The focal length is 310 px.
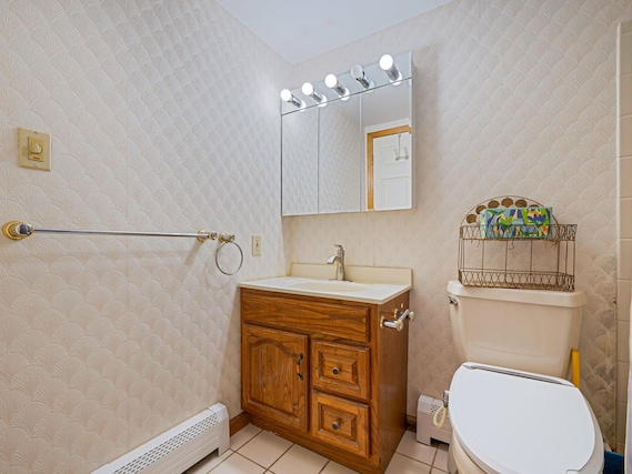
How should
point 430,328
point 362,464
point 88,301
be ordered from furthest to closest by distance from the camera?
point 430,328 > point 362,464 > point 88,301

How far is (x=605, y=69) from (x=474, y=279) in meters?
0.99

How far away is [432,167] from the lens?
5.14 ft

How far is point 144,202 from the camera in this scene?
4.10 feet

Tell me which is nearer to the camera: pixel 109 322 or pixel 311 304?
pixel 109 322

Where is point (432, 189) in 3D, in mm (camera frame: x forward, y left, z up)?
(1567, -601, 246)

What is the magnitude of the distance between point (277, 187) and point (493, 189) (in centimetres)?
119

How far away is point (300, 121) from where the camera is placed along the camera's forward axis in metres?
1.90

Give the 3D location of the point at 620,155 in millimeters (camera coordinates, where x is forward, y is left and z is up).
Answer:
(1165, -1173, 313)

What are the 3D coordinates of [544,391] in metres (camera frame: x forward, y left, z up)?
(1.02, -0.77, -0.52)

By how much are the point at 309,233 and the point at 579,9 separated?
1629 mm

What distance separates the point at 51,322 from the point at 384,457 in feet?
4.50

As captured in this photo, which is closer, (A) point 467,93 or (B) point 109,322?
(B) point 109,322

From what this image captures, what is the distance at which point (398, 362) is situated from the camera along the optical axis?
1.47 meters

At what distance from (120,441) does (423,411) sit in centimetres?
132

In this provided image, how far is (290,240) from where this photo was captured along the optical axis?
6.74 ft

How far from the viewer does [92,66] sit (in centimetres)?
109

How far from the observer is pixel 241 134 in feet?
5.47

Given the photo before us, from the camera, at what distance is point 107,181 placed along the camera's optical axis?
114 centimetres

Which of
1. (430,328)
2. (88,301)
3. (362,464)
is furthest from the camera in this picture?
(430,328)

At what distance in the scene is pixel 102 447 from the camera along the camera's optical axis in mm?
1123

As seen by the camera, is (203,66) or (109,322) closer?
(109,322)

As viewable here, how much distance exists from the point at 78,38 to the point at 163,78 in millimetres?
303
